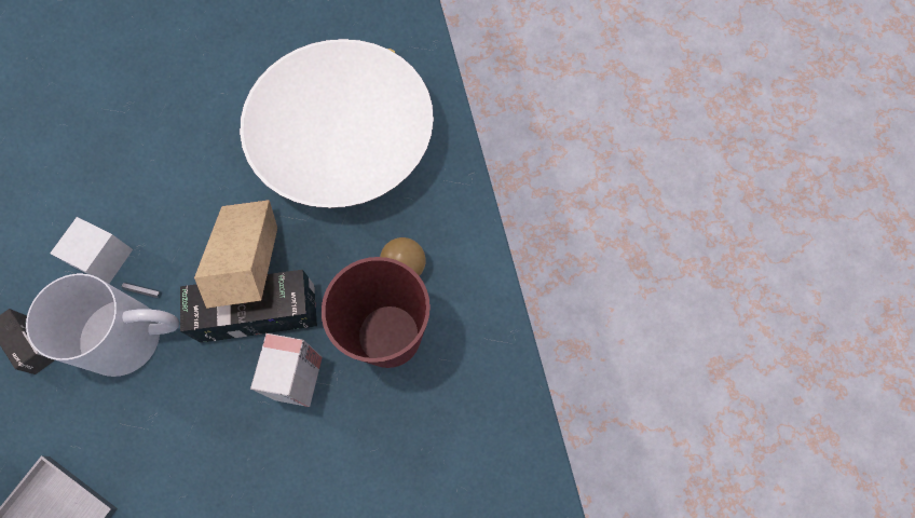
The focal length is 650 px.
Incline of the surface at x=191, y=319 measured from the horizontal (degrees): 0 deg
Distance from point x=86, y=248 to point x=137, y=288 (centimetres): 6 cm
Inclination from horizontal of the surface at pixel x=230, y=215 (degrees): 36 deg
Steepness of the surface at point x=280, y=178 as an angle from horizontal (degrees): 53 deg
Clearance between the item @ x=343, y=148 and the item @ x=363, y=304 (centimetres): 8 cm
